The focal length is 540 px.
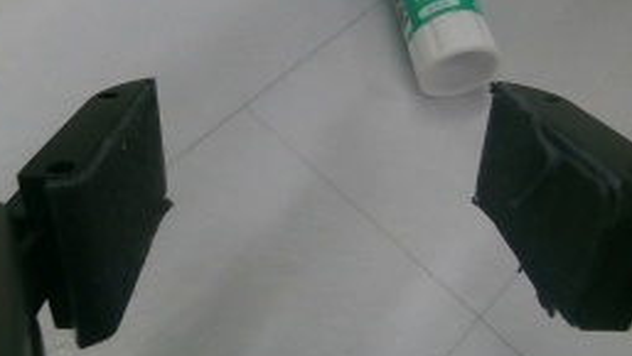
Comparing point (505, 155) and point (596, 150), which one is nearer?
point (596, 150)

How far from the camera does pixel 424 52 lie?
162 millimetres

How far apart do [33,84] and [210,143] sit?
62mm

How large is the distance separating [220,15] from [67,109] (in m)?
0.06

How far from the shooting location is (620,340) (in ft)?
0.48

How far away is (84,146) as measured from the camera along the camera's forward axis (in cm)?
8.2

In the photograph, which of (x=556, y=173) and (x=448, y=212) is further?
(x=448, y=212)

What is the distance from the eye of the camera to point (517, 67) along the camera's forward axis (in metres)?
0.18

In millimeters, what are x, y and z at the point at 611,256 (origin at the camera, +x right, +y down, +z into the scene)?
(43, 12, 81)

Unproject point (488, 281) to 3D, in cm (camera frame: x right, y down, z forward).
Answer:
(4.7, 2.8, 15.0)

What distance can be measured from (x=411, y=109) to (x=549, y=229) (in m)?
0.09

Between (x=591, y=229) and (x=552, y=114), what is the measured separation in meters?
0.02

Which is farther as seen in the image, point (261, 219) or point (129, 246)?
point (261, 219)

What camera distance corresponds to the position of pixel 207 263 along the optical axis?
0.14 meters

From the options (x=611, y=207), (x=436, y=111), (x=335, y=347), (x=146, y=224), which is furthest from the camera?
(x=436, y=111)

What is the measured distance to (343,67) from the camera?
179mm

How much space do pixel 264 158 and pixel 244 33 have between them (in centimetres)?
5.0

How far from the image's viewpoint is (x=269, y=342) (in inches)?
5.42

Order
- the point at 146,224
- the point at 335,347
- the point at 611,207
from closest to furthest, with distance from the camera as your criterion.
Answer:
the point at 611,207 < the point at 146,224 < the point at 335,347

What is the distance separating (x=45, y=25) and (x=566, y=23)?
0.18 m

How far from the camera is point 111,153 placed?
8.3 centimetres

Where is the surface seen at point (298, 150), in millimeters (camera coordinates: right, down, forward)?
(-6, -8, 164)

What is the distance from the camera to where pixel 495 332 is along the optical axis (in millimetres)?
143
